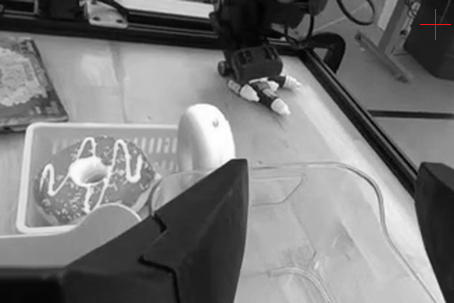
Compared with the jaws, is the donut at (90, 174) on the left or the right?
Left, as far as I can tell.
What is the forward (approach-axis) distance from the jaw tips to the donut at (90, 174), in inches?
The donut at (90, 174): 7.5 inches.
